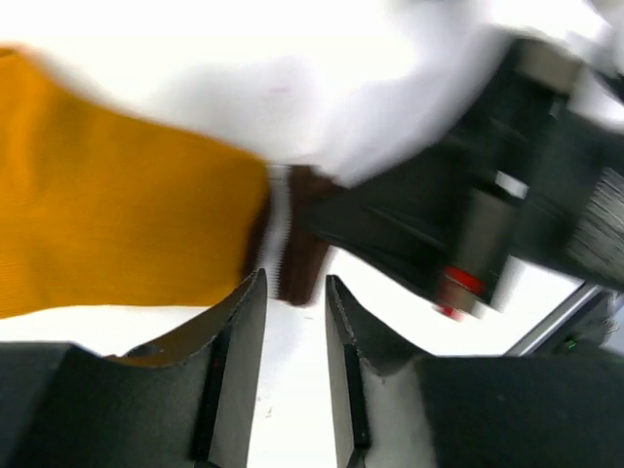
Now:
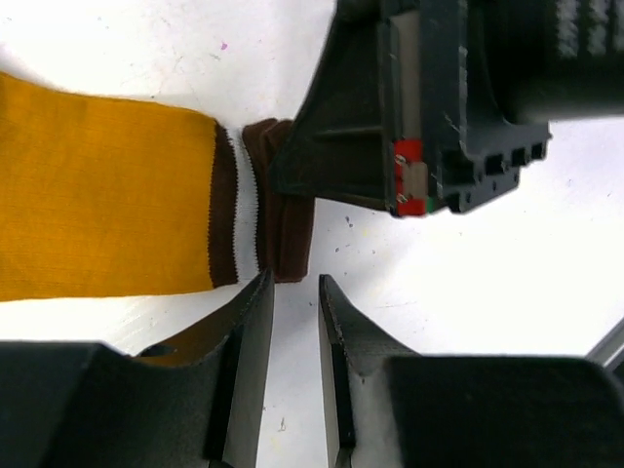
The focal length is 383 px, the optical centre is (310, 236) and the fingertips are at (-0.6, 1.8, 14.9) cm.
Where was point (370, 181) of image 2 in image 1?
[408, 260]
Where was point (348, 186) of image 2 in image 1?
[382, 255]
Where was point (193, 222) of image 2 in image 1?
[226, 247]
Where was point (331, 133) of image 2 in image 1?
[382, 214]
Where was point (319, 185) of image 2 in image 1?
[352, 242]
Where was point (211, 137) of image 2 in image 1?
[253, 173]
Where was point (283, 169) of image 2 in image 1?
[320, 217]
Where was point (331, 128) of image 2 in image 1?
[383, 209]
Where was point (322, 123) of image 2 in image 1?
[373, 200]
